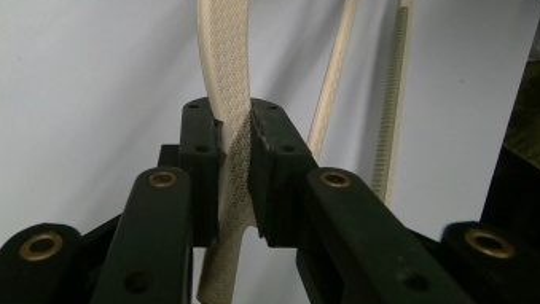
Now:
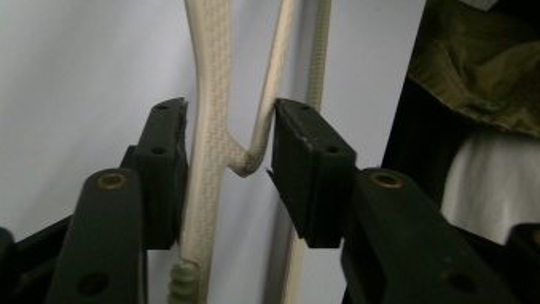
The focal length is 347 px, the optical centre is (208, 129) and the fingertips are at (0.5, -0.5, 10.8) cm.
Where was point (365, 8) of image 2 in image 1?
[448, 79]
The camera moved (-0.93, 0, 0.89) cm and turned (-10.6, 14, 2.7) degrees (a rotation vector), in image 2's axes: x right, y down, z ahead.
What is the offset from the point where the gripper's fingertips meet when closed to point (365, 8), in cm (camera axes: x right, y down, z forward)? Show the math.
In image 1: (448, 79)
Lens distortion: small
Without the rotation = (448, 79) rotated by (10.6, -14, -2.7) degrees = (342, 13)
Disparity in x = 342 - 365 = -23 px
Pixels from centre = 342 - 208 = 134 px
Depth = (focal length * move right - pixels from centre * move ahead) / disparity = (347 * (-0.93) - 134 * 0.89) / (-23) = (-322.71 - 119.26) / (-23) = -441.97 / (-23) = 19.2 cm
Right of the camera = (x - centre x) * depth / focal length = (365 - 208) * 19.2 / 347 = 8.7 cm
Down from the camera = (y - centre y) * depth / focal length = (8 - 129) * 19.2 / 347 = -6.7 cm
Offset = (right, down, depth) - fingertips = (8.7, -6.7, 19.2) - (0.5, -0.5, 10.8) = (8.2, -6.2, 8.4) cm
Would closing now pinch that exact spot? no
